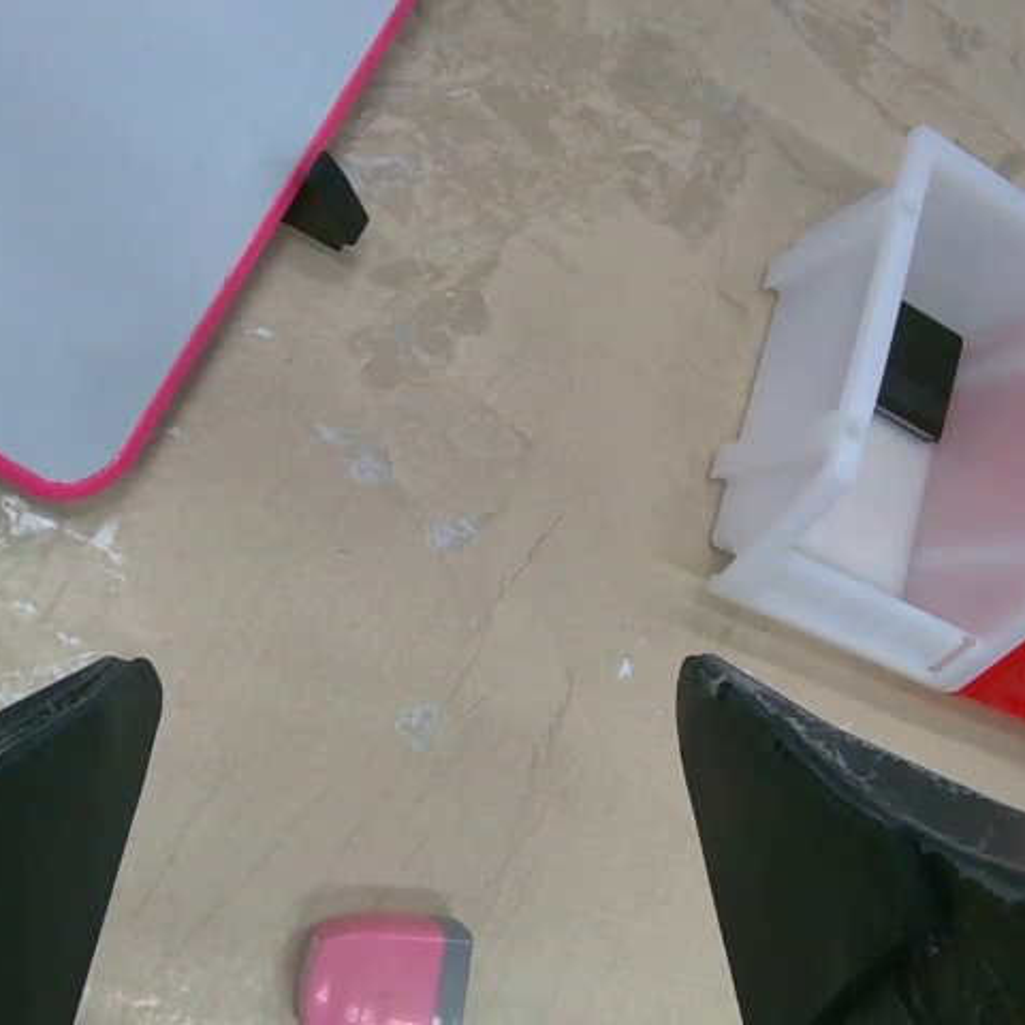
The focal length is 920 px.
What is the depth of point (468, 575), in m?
0.34
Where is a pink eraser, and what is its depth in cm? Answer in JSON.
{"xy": [387, 972], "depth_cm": 29.1}
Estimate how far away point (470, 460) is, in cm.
34.2
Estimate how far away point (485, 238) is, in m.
0.35
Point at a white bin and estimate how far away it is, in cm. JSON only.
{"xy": [908, 543], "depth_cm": 40.8}
